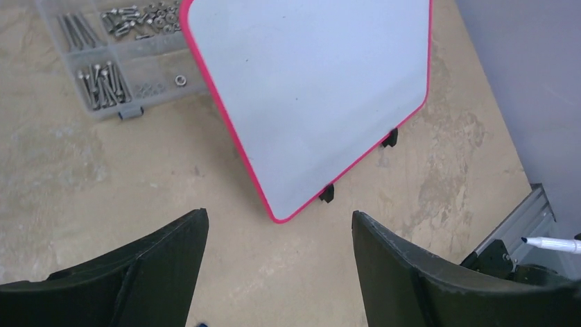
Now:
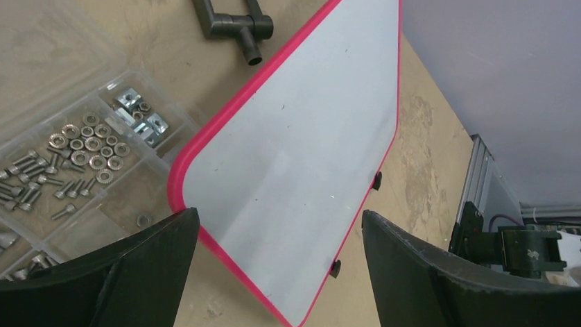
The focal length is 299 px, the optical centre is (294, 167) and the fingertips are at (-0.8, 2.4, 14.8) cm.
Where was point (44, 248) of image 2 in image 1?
[114, 54]
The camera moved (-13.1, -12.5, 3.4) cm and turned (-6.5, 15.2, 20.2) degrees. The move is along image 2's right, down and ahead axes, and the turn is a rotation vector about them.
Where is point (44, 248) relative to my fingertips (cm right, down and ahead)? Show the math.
Same point in image 1: (114, 54)
Lens distortion: small
With the camera's turn undone = (114, 54) rotated by (6.5, -15.2, -20.2) degrees = (-78, 87)
Shift in y = 87 - 248 = -161 px
Pixels from centre = 87 - 167 = -80 px
Depth = (focal length · move down - pixels from centre · move ahead) / shift = (299 · (-12.5) - (-80) · 3.4) / (-161) = (-3737.5 - (-272)) / (-161) = -3465.5 / (-161) = 21.5 cm
Right of the camera ≈ -18.3 cm
Down from the camera ≈ 5.9 cm
Offset = (right, down, depth) - fingertips = (-18.3, 5.9, 21.5) - (-0.8, 2.4, 14.8) = (-17.5, 3.5, 6.7) cm
Between the fingers? no
